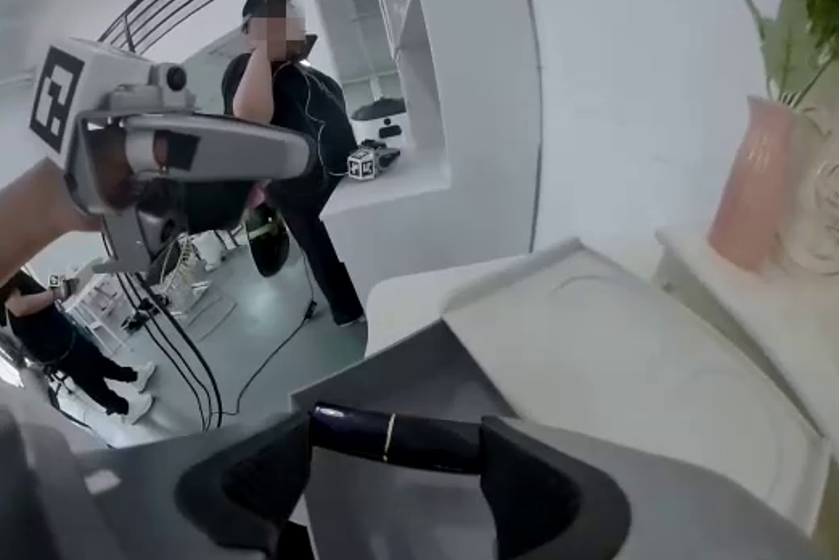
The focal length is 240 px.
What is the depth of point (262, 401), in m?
1.138
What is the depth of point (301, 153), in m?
0.118
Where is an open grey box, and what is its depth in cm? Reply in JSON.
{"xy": [402, 364], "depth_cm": 17.9}
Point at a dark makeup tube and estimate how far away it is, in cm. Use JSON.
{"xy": [433, 446], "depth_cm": 8.3}
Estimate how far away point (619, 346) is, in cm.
10.8
